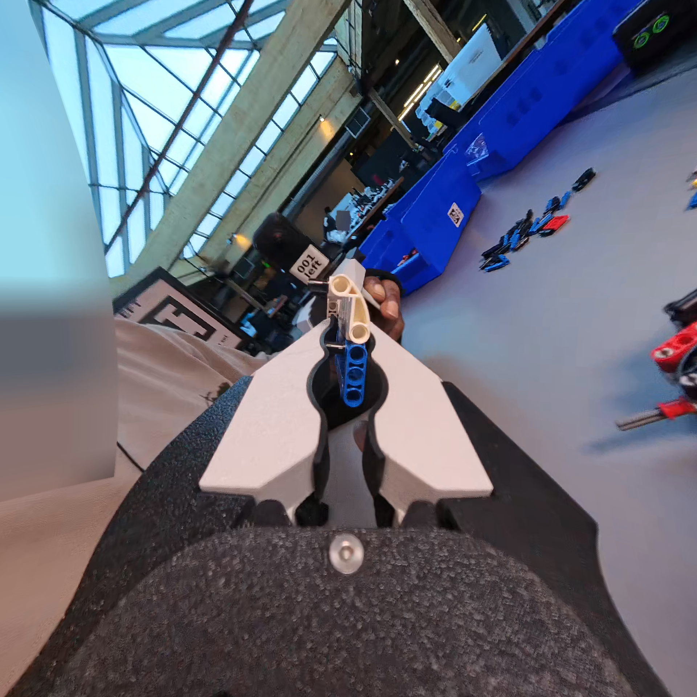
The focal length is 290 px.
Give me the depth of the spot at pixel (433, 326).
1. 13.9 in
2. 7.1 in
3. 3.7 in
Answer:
1
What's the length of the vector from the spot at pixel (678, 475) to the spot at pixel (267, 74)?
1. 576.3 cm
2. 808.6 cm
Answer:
1
